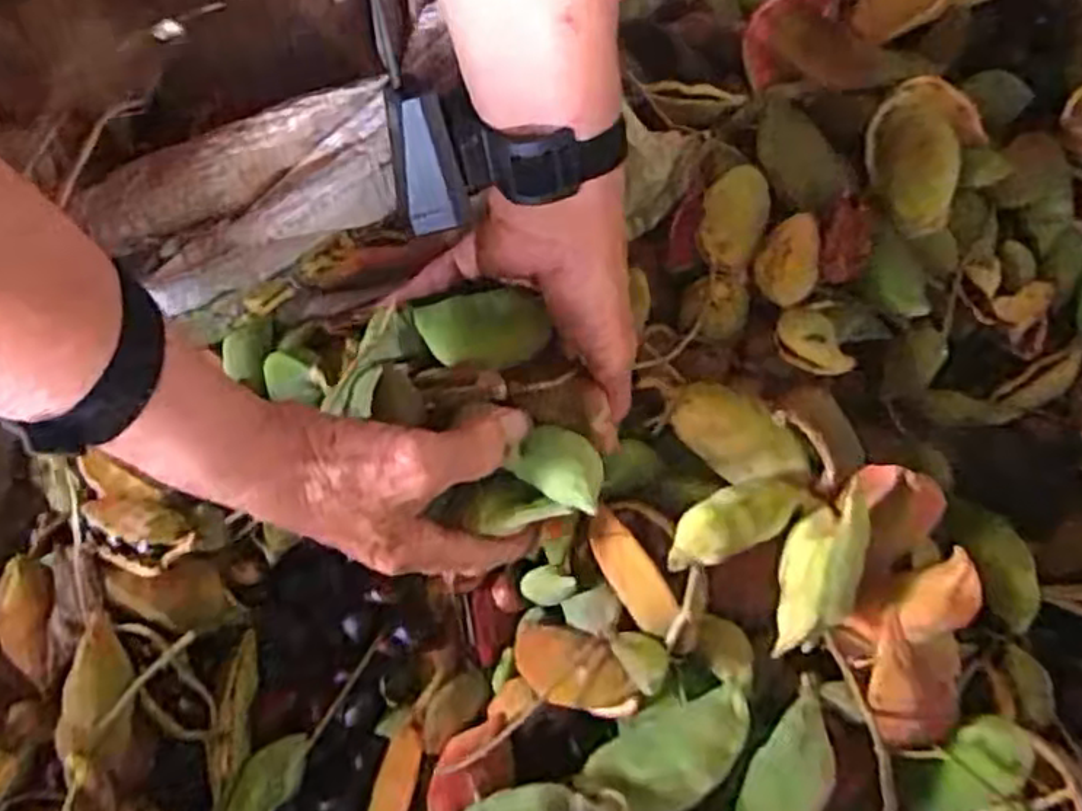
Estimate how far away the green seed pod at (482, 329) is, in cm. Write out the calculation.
Edges: (421, 339), (549, 320)
Real size ≈ 7.2 cm
Size in pixels = √((549 - 421)² + (339 - 320)²) = 129 px
Focal length ≈ 880 px
Depth = focal length × real size / size in pixels = 880 × 7.2 / 129 = 49.1 cm
